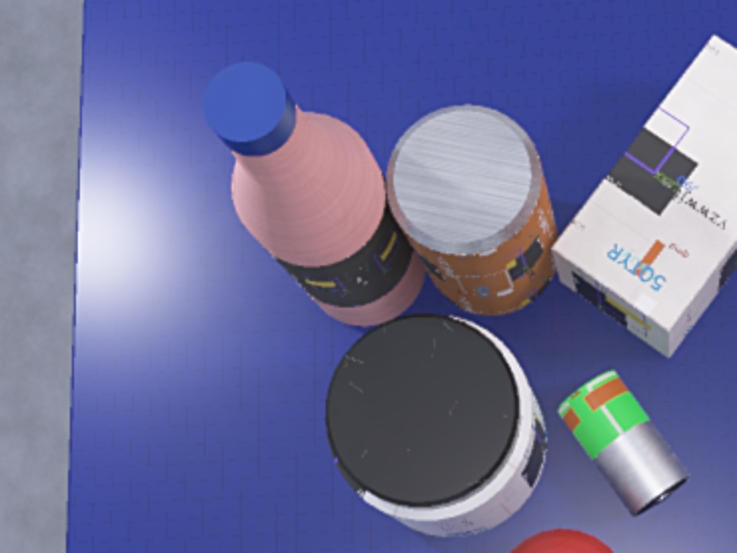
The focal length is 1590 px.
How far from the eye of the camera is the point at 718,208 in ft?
2.303

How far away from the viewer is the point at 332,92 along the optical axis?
81.8 centimetres

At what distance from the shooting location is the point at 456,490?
64.9cm

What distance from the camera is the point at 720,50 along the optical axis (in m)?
0.720

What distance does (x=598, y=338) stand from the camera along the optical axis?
76.1 centimetres
